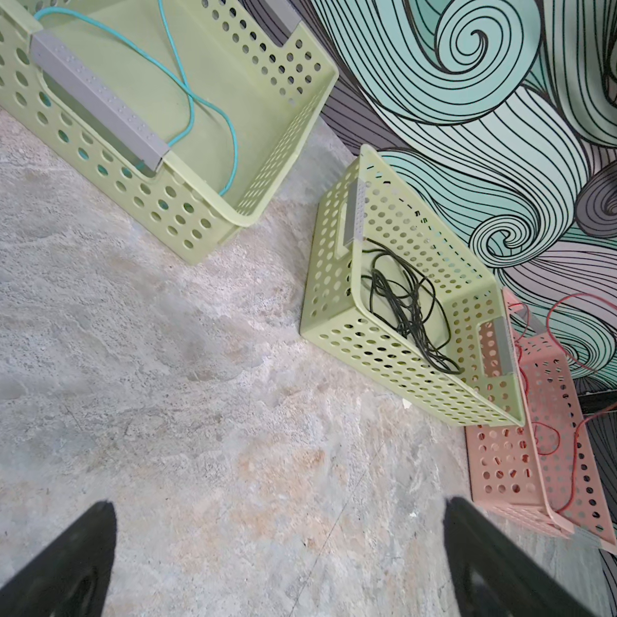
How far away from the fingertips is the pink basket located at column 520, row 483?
424 millimetres

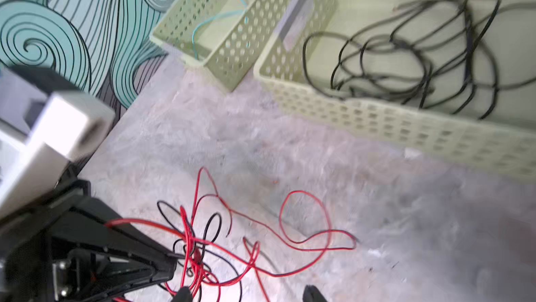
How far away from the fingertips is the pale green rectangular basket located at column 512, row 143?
224 millimetres

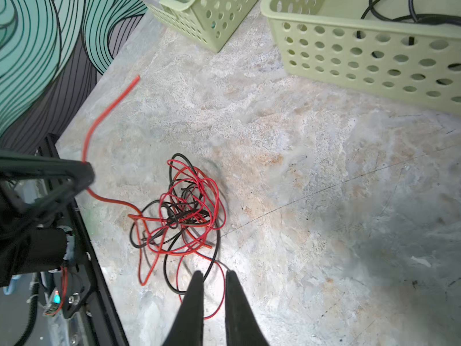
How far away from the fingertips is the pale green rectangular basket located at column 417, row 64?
201 millimetres

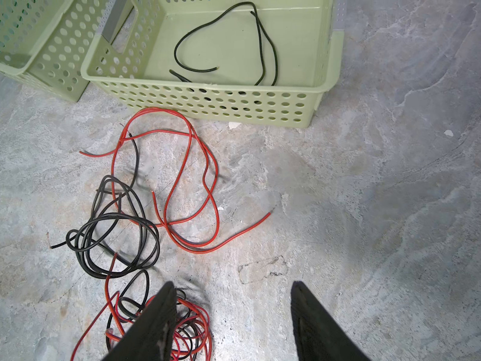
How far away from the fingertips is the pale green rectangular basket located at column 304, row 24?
361 millimetres

